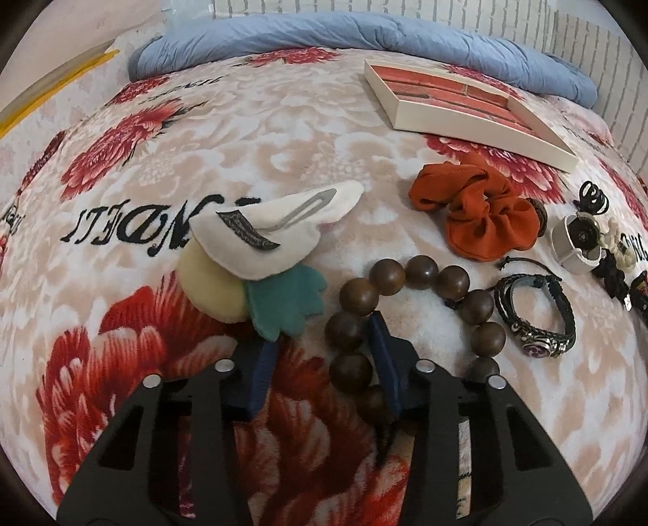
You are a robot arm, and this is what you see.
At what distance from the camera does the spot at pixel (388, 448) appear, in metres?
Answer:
Around 0.082 m.
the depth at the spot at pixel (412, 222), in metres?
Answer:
I'd say 0.159 m.
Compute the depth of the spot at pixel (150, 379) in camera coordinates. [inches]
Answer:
Looks like 2.5 in.
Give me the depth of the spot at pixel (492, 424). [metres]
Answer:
Looks like 0.047 m.
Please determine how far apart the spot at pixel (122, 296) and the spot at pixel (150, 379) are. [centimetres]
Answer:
About 9.0 cm.
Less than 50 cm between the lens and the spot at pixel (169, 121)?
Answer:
yep
